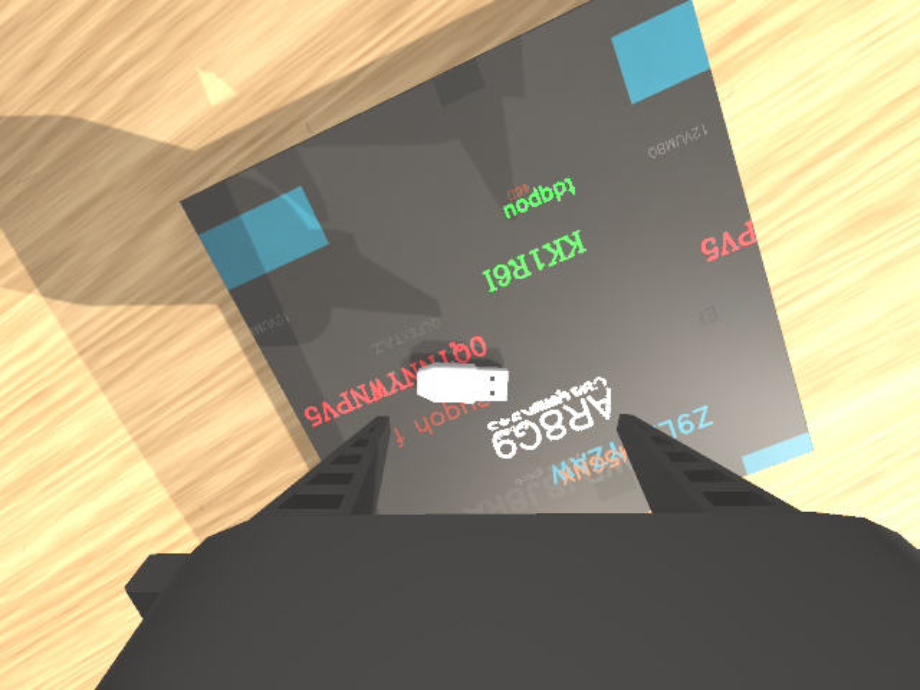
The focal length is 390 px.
Q: In image space from the wrist cam, does the gripper go up or down toward the box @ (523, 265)?
A: up
Q: In image space from the wrist cam, does the gripper go up or down toward point (243, 509)?
A: down
Q: In image space from the wrist cam, does the gripper go up or down toward point (189, 265)?
A: up
Q: In image space from the wrist cam, does the gripper go up or down toward point (627, 466)?
A: down
Q: How far is the plug from where the fingertips are?
A: 4.1 cm
Q: In which lateral direction, left or right, does point (243, 509) sit relative to the gripper?
A: left
Q: Point (627, 466) left of the gripper? Reply YES or NO.
A: NO
Q: How big is the sideways gap from the hand to the box, and which way?
A: 1.1 cm to the right
